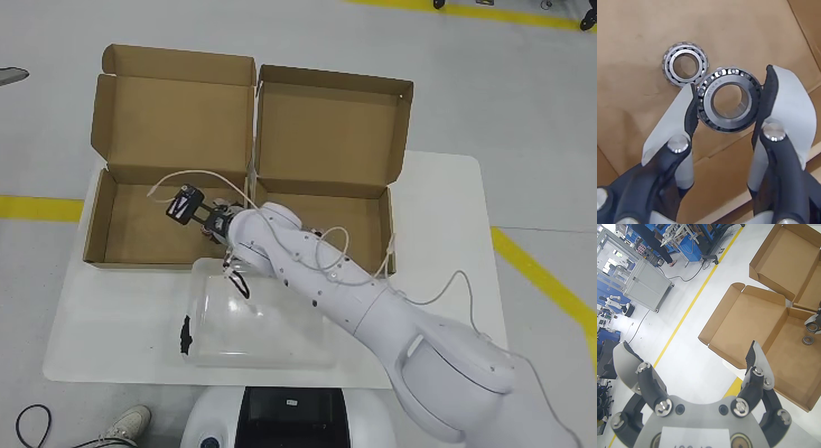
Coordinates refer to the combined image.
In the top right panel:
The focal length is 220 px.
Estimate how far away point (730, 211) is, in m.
0.127
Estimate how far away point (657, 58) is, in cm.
17.5
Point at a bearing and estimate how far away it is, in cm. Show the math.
Pixel: (728, 125)
Edge pixels: (729, 68), (729, 132)
Span in pixels = 132 - 68 = 64 px
Physical span ~ 3.6 cm
Distance from the camera = focal length * physical span / span in pixels = 220 * 3.6 / 64 = 12.4 cm
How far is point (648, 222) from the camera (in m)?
0.061
